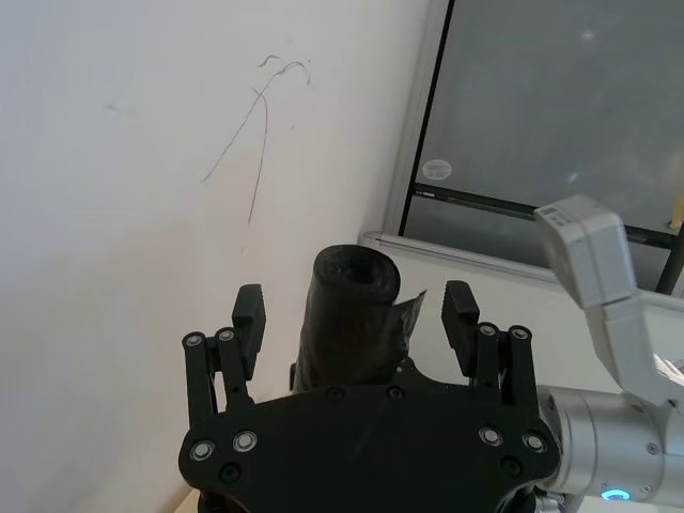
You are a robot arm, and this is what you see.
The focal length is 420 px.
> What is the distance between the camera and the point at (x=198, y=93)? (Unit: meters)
Approximately 0.270 meters.
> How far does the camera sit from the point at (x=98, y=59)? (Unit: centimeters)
Approximately 19.4 centimeters.
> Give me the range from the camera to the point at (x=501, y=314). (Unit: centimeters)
Approximately 92.5 centimeters.
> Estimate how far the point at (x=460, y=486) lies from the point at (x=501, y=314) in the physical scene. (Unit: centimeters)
Approximately 88.6 centimeters.
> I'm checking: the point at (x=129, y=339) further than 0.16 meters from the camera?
Yes.
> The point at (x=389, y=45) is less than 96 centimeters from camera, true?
Yes.
